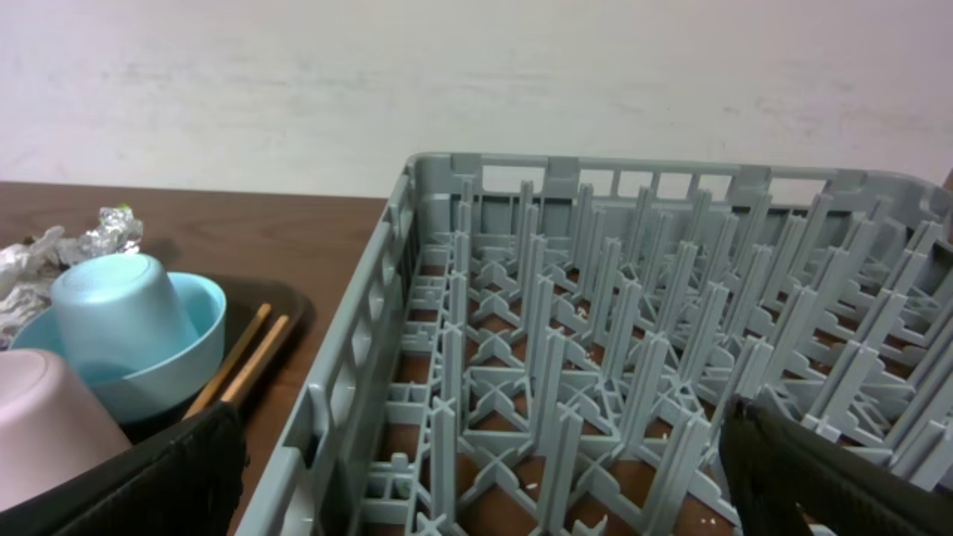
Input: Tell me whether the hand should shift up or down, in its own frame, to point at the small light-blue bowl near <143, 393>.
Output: Down
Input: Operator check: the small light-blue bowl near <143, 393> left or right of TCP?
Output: Left
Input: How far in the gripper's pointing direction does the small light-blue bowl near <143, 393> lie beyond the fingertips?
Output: 0.150 m
